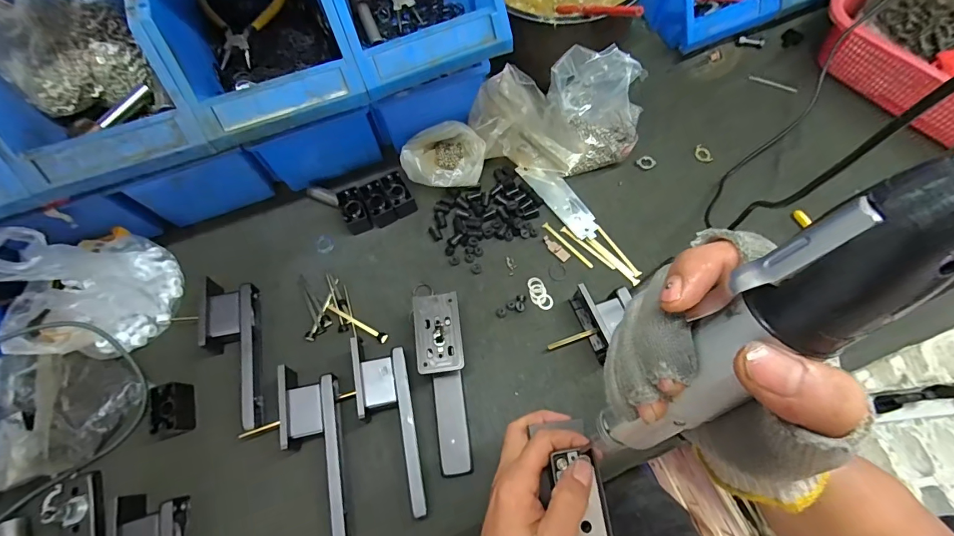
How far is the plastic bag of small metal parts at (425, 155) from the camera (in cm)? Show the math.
Edge pixels: (400, 154), (485, 154)
Real span ≈ 11.2 cm
Apparent span = 485 − 400 = 85 px
Focal length ≈ 420 px
Distance from the camera = focal length × real span / apparent span = 420 × 11.2 / 85 = 55.3 cm
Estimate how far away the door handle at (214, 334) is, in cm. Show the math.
Edge pixels: (242, 284), (245, 431)
Real span ≈ 16.9 cm
Apparent span = √((245 − 242)² + (431 − 284)²) = 147 px
Distance from the camera = focal length × real span / apparent span = 420 × 16.9 / 147 = 48.3 cm
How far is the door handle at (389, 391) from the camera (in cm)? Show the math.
Edge pixels: (394, 348), (419, 519)
Real span ≈ 18.2 cm
Apparent span = √((419 − 394)² + (519 − 348)²) = 173 px
Distance from the camera = focal length × real span / apparent span = 420 × 18.2 / 173 = 44.2 cm
